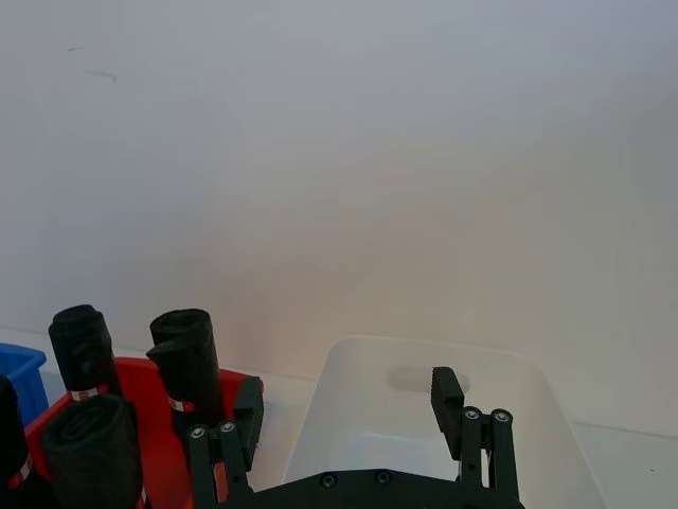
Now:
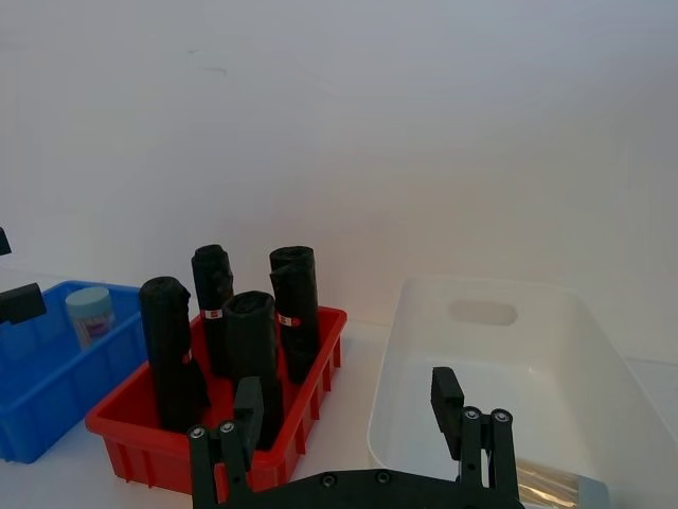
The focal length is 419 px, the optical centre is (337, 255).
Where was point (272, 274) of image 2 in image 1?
[151, 352]
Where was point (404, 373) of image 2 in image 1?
[332, 457]
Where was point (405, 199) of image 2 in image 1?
[336, 239]
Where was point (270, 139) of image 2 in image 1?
[173, 163]
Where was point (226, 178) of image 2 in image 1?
[123, 208]
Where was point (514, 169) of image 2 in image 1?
[464, 207]
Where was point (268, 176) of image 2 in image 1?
[173, 207]
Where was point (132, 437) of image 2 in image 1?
out of view
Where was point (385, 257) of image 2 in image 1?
[315, 304]
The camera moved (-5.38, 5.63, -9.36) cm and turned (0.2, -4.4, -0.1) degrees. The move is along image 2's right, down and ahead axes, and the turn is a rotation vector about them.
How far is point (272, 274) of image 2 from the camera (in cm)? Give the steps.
In image 1: (151, 352)
Lens distortion: small
With the camera's turn undone = (151, 352) rotated by (-0.2, 4.4, 0.1) degrees = (188, 350)
Parallax in x = 188 - 272 = -84 px
Pixels from centre = 188 - 337 = -149 px
Depth = (focal length * move right - pixels from centre * move ahead) / parallax = (419 * (-5.38) - (-149) * (-9.36)) / (-84) = (-2254.22 - 1394.64) / (-84) = -3648.86 / (-84) = 43.4 cm
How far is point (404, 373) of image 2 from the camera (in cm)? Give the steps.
In image 1: (332, 457)
Lens distortion: small
With the camera's turn undone = (332, 457) rotated by (-0.2, 4.4, 0.1) degrees = (364, 459)
Parallax in y = 459 - 373 = 86 px
Pixels from centre = 459 - 255 = 204 px
Depth = (focal length * move down - pixels from centre * move ahead) / parallax = (419 * 5.63 - 204 * (-9.36)) / 86 = (2358.97 - (-1909.44)) / 86 = 4268.41 / 86 = 49.6 cm
